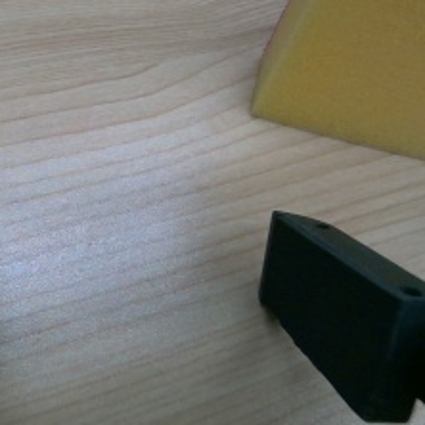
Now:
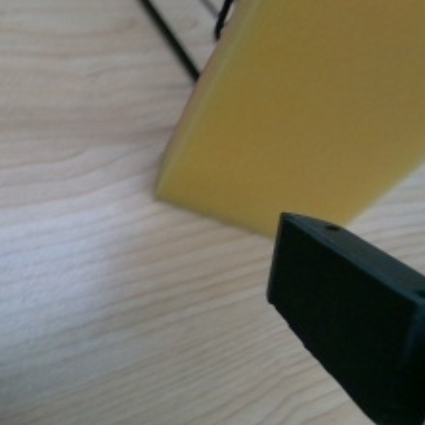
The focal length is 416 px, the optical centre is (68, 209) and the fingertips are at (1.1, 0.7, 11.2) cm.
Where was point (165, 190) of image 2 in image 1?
[264, 110]
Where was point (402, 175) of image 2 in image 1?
out of view
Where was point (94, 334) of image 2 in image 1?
[181, 285]
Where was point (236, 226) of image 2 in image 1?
[367, 146]
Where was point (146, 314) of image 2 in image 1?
[248, 260]
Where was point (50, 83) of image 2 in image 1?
out of view
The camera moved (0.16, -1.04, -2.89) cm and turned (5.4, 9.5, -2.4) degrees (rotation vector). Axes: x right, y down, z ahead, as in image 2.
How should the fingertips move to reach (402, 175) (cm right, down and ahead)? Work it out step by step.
Same point in image 1: out of view, so can't triangulate
Depth by eye ~ 12.9 cm
Right of the camera = (x - centre x) * depth / focal length = (402 - 68) * 12.9 / 416 = 10.4 cm
Down from the camera = (y - centre y) * depth / focal length = (175 - 209) * 12.9 / 416 = -1.1 cm
Offset = (right, down, depth) - fingertips = (10.4, -1.1, 12.9) - (1.1, 0.7, 11.2) = (9.3, -1.8, 1.7) cm
Would the fingertips close on that exact spot? no
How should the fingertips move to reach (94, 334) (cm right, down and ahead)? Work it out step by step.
Same point in image 1: (181, 285)
Lens distortion: small
With the camera's turn undone = (181, 285) rotated by (-5.4, -9.5, 2.4) degrees = (107, 327)
Disparity in x = 107 - 94 = 13 px
Pixels from centre = 107 - 68 = 39 px
Depth = (focal length * move right - pixels from centre * move ahead) / disparity = (416 * 0.16 - 39 * (-2.89)) / 13 = (66.56 - (-112.71)) / 13 = 179.27 / 13 = 13.8 cm
Right of the camera = (x - centre x) * depth / focal length = (94 - 68) * 13.8 / 416 = 0.9 cm
Down from the camera = (y - centre y) * depth / focal length = (334 - 209) * 13.8 / 416 = 4.1 cm
Offset = (right, down, depth) - fingertips = (0.9, 4.1, 13.8) - (1.1, 0.7, 11.2) = (-0.2, 3.4, 2.6) cm
Would the fingertips close on that exact spot? no
